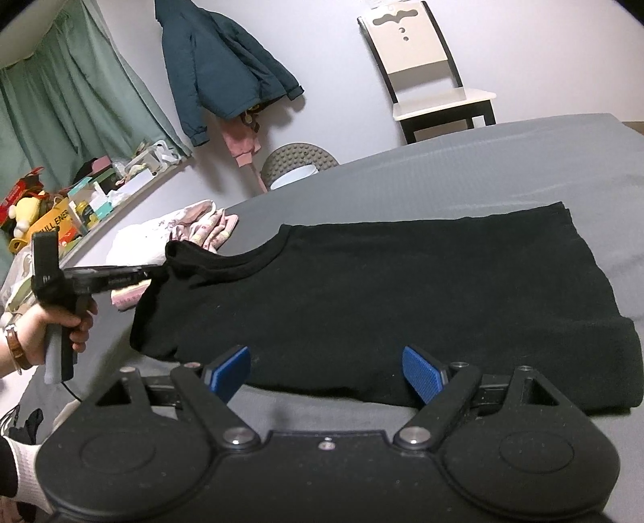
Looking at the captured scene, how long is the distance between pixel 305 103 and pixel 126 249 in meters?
1.302

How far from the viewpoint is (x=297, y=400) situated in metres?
0.194

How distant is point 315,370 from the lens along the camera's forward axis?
198 mm

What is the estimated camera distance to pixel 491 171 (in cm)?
31.5

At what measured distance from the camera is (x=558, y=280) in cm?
16.5

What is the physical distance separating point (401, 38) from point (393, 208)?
1.274 meters

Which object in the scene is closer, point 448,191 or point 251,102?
point 448,191

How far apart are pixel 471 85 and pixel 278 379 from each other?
159.5 centimetres

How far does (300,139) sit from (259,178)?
12.57 inches

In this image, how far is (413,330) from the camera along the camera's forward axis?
0.192m

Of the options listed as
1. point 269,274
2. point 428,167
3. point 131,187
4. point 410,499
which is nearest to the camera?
point 410,499

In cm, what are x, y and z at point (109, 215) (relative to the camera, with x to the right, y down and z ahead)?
(-78.4, -23.1, 86.0)

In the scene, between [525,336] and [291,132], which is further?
[291,132]

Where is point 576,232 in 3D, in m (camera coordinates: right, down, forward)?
(0.205, -0.039, 0.183)

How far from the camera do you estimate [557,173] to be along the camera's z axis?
259 millimetres

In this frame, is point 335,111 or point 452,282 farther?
point 335,111

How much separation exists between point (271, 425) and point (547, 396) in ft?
0.558

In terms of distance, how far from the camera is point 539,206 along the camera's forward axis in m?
0.236

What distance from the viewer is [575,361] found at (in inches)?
4.75

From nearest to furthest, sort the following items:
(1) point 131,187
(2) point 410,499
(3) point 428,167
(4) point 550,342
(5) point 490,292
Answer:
(2) point 410,499
(4) point 550,342
(5) point 490,292
(3) point 428,167
(1) point 131,187

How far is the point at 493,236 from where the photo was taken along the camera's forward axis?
22.2 centimetres

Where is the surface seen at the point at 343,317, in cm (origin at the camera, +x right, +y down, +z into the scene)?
(1.2, 2.9, 22.6)

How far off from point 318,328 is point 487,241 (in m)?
0.155
